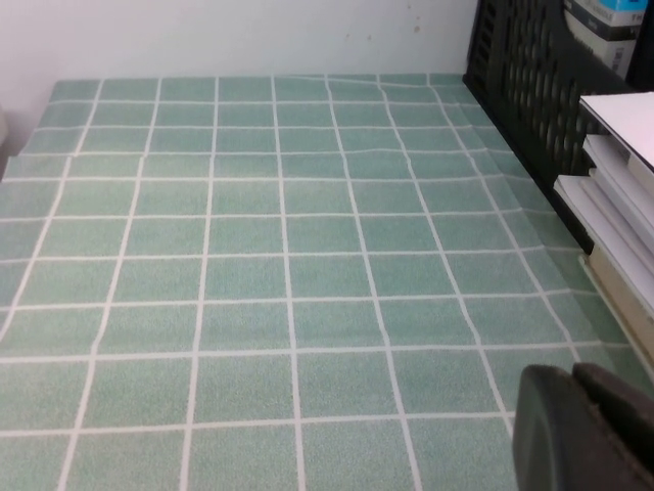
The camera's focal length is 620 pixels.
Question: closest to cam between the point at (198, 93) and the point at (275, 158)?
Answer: point at (275, 158)

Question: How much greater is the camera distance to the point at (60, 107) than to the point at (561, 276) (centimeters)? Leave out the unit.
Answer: 13.3

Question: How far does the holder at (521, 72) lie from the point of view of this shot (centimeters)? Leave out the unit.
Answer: 49.8

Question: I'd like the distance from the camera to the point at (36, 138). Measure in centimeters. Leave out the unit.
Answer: 48.6

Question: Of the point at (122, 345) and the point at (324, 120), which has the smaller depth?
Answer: point at (122, 345)

